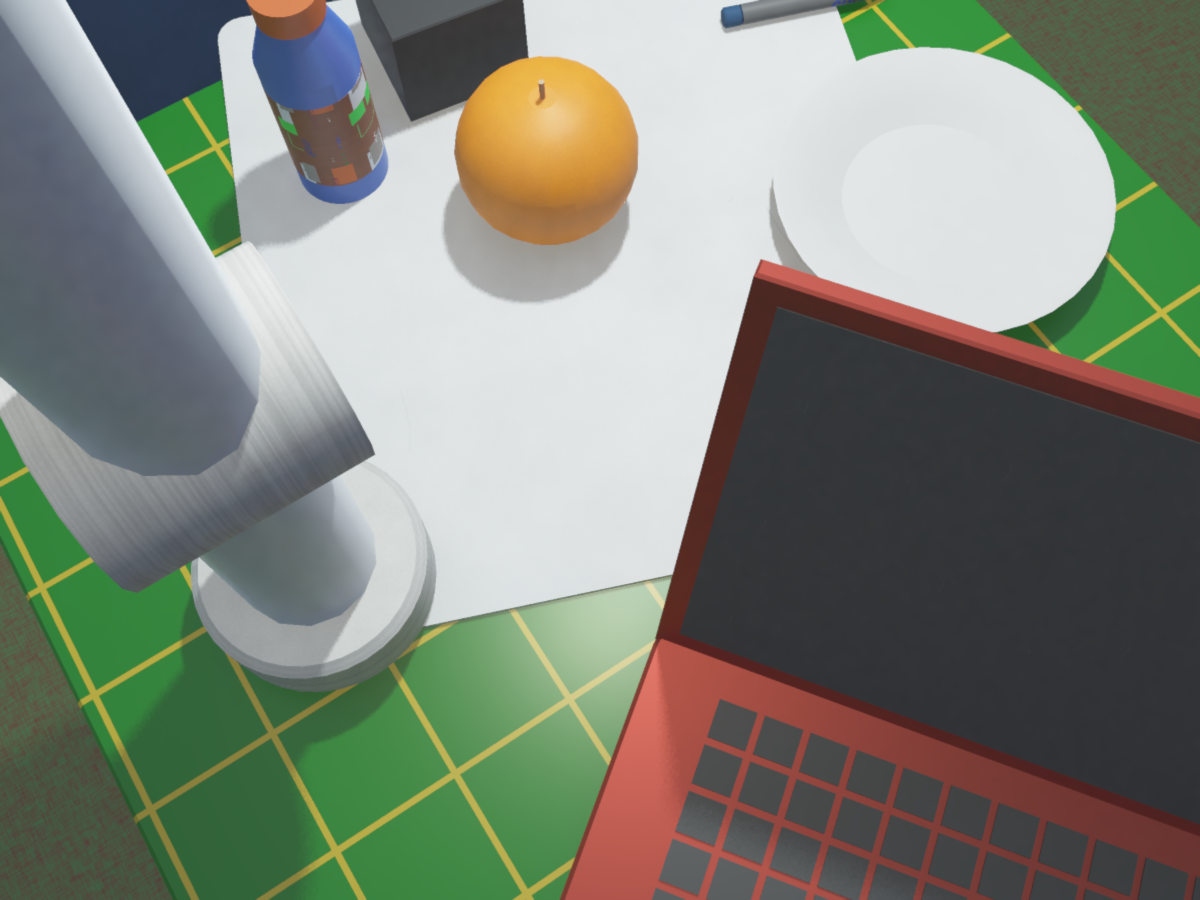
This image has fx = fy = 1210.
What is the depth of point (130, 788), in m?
0.484
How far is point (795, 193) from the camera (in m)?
0.566
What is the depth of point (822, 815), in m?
0.466
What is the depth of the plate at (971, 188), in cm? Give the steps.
Actual size ≈ 15.8 cm
Opposite edges: (784, 129), (1111, 232)
Apparent size = √((1111 - 784)² + (232 - 129)²) = 343 px
Distance from the camera = focal length × actual size / apparent size = 1210 × 15.8 / 343 = 55.7 cm
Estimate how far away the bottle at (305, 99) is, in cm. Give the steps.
Actual size ≈ 4.3 cm
Opposite edges: (272, 109), (366, 81)
Apparent size = √((366 - 272)² + (109 - 81)²) = 98 px
Distance from the camera = focal length × actual size / apparent size = 1210 × 4.3 / 98 = 53.1 cm
